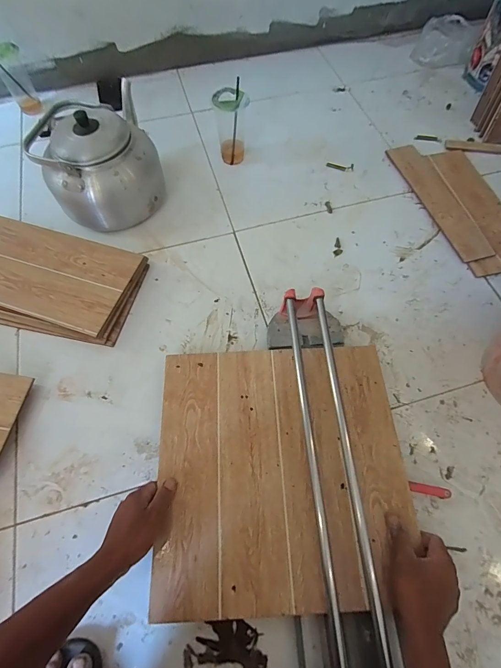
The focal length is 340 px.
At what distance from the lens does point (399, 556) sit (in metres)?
0.48

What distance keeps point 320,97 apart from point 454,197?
0.54 metres

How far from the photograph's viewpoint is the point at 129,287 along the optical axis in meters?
0.71

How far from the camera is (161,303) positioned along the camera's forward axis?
0.74 m

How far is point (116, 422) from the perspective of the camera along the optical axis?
0.63m

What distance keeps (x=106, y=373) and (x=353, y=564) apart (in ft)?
1.72

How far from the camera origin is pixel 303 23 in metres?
1.15

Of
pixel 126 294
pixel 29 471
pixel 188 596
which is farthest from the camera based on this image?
pixel 126 294

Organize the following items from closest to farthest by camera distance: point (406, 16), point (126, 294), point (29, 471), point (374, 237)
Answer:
point (29, 471), point (126, 294), point (374, 237), point (406, 16)

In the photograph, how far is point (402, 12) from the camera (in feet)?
4.00

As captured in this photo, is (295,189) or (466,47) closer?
(295,189)

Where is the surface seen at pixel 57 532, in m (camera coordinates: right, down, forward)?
(-0.307, 0.315, 0.546)

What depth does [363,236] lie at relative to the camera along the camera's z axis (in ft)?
2.69

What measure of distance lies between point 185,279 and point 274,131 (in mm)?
559

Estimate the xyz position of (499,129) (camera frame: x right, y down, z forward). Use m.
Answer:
(0.680, -0.556, 0.936)

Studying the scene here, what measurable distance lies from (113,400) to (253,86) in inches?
40.96

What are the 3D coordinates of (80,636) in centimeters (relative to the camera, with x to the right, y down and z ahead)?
(-23.8, 42.5, 48.3)

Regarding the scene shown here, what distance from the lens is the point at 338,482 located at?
545 millimetres

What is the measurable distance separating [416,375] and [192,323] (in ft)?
1.49

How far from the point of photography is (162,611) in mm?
470

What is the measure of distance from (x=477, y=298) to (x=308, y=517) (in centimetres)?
57.8

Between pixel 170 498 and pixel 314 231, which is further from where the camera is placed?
pixel 314 231

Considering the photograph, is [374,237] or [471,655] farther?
[374,237]
